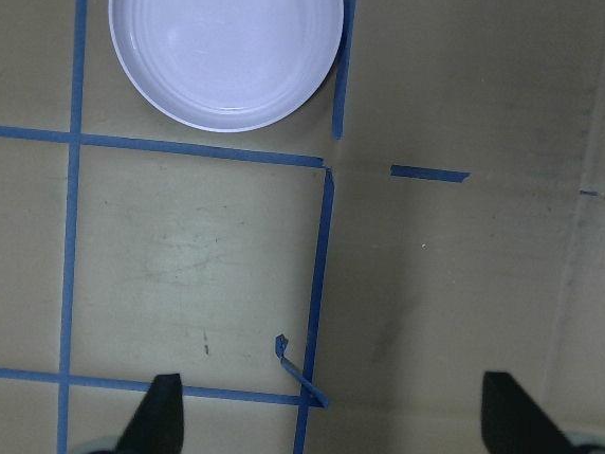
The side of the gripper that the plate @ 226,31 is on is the left.
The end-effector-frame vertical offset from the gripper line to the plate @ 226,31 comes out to 18 cm up.
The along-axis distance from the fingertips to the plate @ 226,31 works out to 30 cm.
